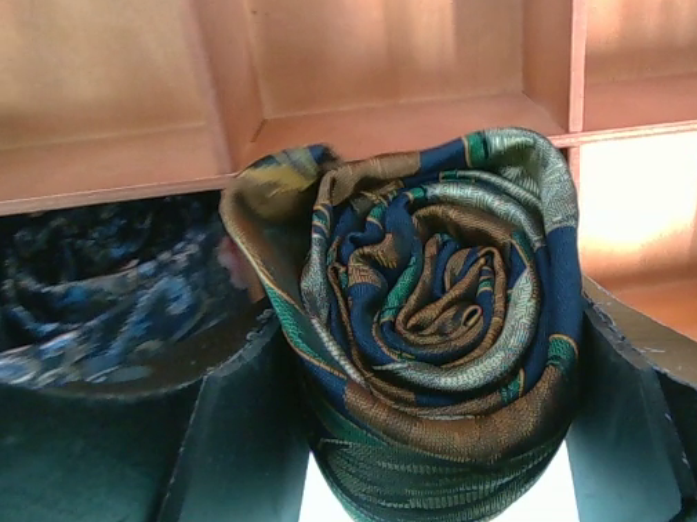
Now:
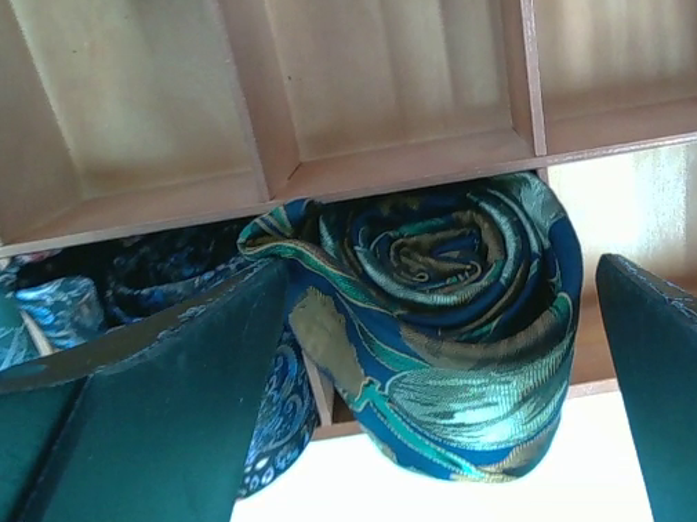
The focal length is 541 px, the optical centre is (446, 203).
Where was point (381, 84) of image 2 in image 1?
[370, 28]
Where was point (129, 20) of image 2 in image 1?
out of view
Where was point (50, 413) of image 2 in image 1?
on the gripper
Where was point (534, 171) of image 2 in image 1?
[564, 151]
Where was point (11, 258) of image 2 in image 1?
out of view
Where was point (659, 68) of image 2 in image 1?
[693, 32]
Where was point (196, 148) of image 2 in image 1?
[128, 94]
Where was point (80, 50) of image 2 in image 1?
out of view
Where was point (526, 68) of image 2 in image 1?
[569, 21]
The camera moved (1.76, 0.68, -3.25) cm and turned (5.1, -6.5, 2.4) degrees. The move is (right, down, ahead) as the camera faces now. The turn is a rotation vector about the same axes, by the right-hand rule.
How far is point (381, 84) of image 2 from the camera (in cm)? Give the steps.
Match in image 1: (370, 28)
Lens distortion: small
With the camera's turn undone = (370, 28) rotated by (-5.1, 6.5, -2.4) degrees = (427, 83)
Parallax in x = 427 - 381 = 46 px
Pixels from centre = 427 - 446 = -19 px
Depth = (focal length × move right - pixels from centre × move ahead) / parallax = (541 × 1.76 - (-19) × (-3.25)) / 46 = (952.16 - 61.75) / 46 = 890.41 / 46 = 19.4 cm
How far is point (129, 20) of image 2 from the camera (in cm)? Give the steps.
Match in image 1: out of view, so can't triangulate
Estimated depth ≈ 18.4 cm
